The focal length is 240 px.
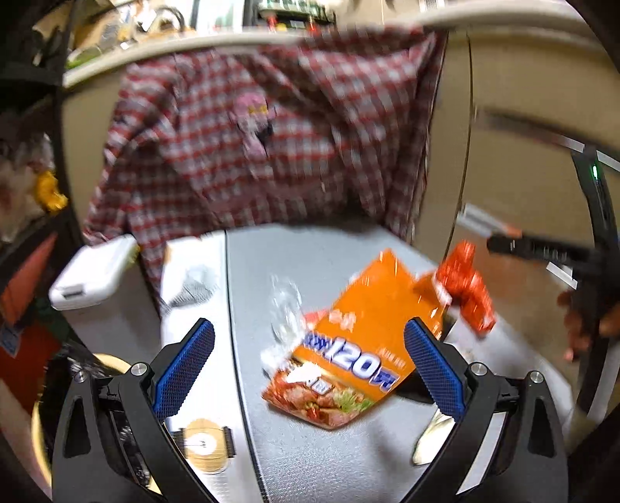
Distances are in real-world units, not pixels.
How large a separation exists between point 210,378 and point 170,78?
23.35 inches

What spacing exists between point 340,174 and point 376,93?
0.657ft

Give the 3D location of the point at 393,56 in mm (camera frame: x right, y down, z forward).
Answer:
(157, -374, 321)

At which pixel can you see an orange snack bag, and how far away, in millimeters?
[357,348], 198 millimeters

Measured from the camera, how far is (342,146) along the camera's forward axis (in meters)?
0.422

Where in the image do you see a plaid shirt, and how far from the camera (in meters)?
[248, 155], 0.503 meters

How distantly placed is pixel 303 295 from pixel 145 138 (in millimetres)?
472

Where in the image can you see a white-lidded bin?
(91, 273)

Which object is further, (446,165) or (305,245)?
(305,245)

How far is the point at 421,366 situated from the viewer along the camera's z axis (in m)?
0.088

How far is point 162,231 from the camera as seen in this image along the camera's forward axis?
53.0cm

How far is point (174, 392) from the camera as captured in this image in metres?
0.065

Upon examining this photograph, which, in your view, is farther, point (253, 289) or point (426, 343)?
point (253, 289)

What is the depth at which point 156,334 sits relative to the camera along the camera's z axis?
1.701 ft

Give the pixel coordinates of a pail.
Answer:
[47,402]

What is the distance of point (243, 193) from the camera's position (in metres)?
0.538

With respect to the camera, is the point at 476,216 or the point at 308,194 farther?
the point at 308,194

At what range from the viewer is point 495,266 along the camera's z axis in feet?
1.000

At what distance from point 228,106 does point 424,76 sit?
0.425 m

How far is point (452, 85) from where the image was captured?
11.37 inches

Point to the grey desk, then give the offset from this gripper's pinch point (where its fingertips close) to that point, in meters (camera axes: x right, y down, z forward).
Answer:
(310, 457), offset (0.000, 0.148, 0.024)

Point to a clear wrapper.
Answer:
(285, 310)

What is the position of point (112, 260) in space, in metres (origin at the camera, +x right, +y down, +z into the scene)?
(-0.408, 0.018, 0.365)
